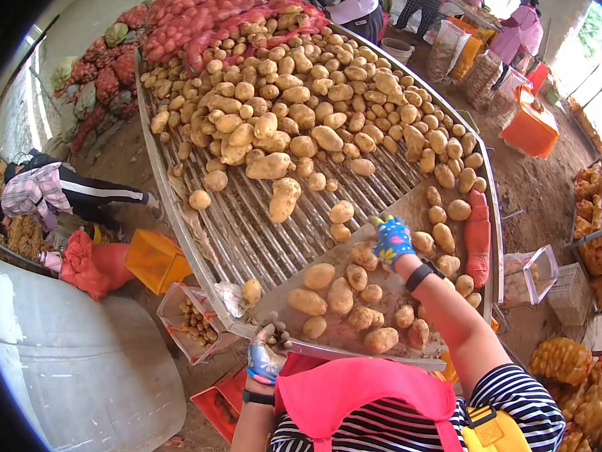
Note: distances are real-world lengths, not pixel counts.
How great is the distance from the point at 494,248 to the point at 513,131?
2208 millimetres

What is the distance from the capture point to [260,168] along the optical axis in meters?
0.60

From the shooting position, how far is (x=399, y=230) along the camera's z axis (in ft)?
1.56

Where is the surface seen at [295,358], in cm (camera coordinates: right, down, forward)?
(-2.5, 40.9, 63.6)

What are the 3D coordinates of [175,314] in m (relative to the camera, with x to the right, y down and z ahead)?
(-0.557, 0.380, 0.853)

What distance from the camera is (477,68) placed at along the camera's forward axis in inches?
55.83

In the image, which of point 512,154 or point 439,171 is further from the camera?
point 512,154

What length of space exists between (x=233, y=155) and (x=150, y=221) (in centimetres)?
139.6

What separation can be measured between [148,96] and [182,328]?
1126mm

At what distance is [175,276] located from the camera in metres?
0.82

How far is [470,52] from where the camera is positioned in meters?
1.59

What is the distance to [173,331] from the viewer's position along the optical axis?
0.78 m

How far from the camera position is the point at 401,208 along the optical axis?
60.8 cm

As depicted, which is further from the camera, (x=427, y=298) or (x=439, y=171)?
(x=439, y=171)

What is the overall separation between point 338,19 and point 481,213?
4.429 feet

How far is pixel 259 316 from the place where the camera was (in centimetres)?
56.0

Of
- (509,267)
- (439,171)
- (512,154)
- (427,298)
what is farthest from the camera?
(512,154)

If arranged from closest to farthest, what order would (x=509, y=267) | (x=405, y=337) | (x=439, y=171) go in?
(x=405, y=337), (x=439, y=171), (x=509, y=267)

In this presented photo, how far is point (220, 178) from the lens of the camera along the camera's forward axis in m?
0.62

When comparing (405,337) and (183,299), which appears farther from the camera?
(183,299)

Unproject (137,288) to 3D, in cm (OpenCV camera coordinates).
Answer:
(-127.8, 47.5, 141.0)

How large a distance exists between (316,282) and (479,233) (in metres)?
0.49

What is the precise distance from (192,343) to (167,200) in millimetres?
638
